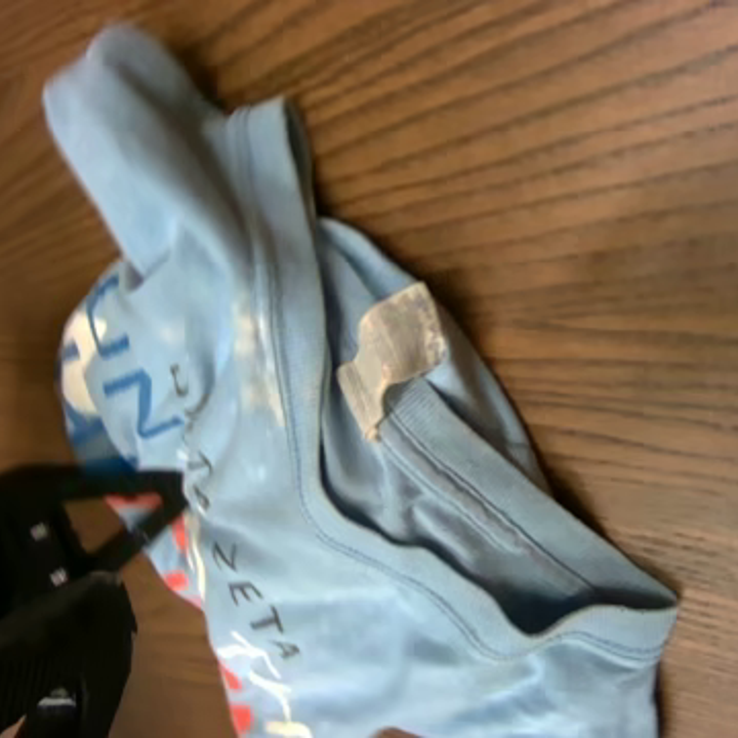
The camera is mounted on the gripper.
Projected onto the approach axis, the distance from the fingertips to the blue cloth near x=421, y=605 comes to 108 millimetres.
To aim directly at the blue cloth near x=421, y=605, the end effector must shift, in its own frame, down.
